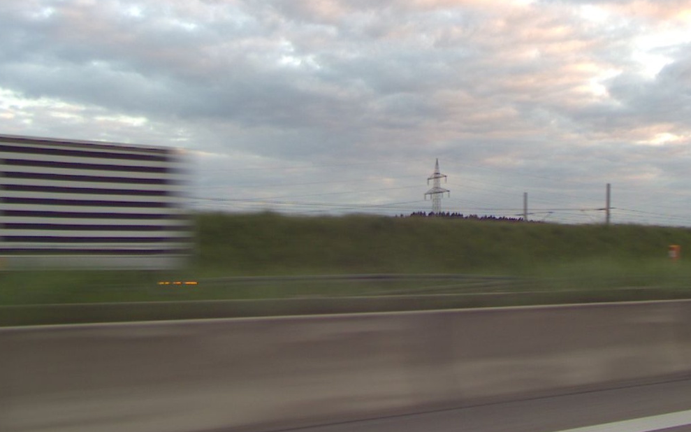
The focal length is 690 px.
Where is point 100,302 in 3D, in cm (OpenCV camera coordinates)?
(-224, 77, 653)

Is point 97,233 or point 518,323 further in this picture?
point 97,233

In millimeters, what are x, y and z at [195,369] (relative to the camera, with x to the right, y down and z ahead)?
(-1099, 1091, 5173)

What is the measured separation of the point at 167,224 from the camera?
17070 millimetres

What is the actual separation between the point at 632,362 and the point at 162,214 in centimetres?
1259

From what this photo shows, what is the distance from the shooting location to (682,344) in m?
7.42

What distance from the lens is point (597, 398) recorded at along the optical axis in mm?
6328

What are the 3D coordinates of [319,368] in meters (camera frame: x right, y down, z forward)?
(-0.20, 1.19, 5.58)

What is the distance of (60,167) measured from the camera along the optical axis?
639 inches

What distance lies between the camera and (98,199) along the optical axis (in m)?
16.5

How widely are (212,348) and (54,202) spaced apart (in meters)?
12.2

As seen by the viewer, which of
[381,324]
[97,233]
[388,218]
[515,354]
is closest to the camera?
[381,324]

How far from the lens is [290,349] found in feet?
18.1

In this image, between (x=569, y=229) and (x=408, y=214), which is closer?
(x=408, y=214)

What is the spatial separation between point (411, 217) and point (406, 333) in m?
29.4

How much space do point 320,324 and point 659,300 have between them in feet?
13.6

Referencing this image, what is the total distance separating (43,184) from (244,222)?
15.2 feet

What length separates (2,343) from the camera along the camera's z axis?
4703 millimetres

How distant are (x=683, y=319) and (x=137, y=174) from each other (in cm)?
1299

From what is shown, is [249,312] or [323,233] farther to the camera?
[323,233]

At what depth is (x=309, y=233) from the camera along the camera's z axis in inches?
1245

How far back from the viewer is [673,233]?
4255 cm

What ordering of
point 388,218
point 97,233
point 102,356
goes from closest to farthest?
point 102,356 → point 97,233 → point 388,218
